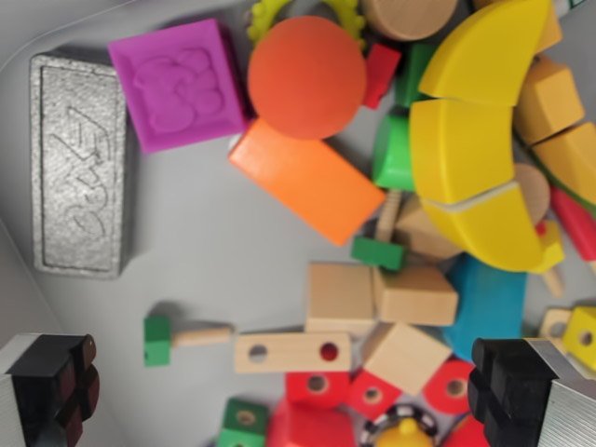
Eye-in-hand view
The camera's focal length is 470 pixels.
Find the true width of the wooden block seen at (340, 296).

I'd say 4.3 cm.

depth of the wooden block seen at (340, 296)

Depth: 31.4 cm.

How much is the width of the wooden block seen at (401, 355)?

Looks like 5.0 cm.

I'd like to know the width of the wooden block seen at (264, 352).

Roughly 2.5 cm.

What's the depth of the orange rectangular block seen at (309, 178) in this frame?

I'd estimate 28.3 cm.

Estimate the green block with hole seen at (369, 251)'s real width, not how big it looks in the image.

Roughly 1.5 cm.

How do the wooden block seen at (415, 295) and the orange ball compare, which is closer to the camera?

The orange ball.

